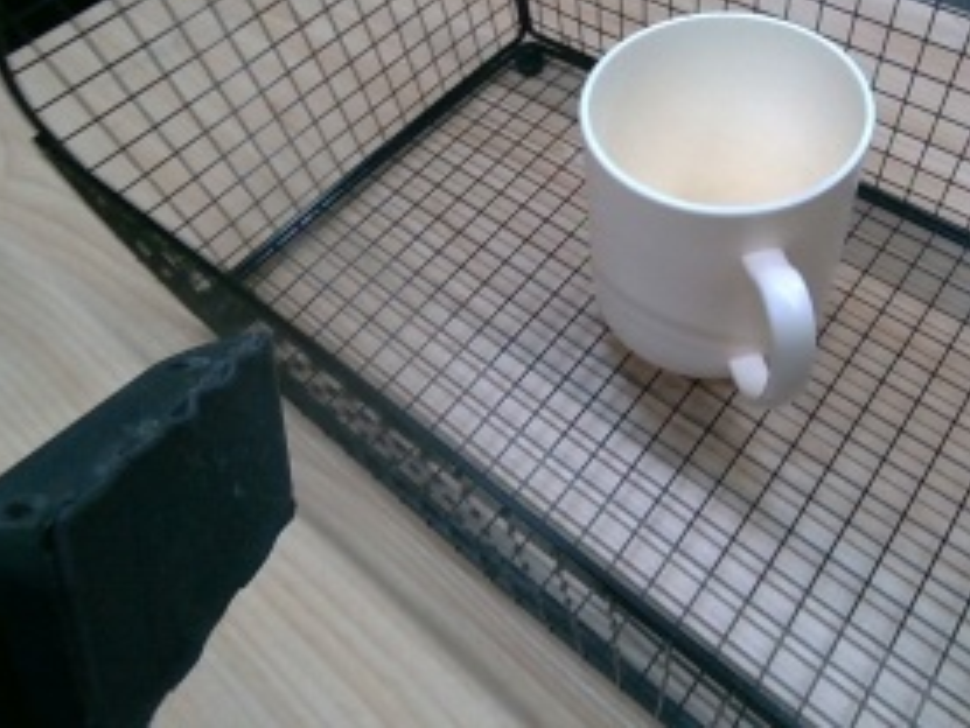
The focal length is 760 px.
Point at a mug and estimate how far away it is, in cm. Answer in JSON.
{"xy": [726, 187], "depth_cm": 27.6}
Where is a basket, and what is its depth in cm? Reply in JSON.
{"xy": [292, 113], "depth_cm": 37.4}
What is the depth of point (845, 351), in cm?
27.2
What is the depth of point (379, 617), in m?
0.236
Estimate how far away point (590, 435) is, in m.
0.263
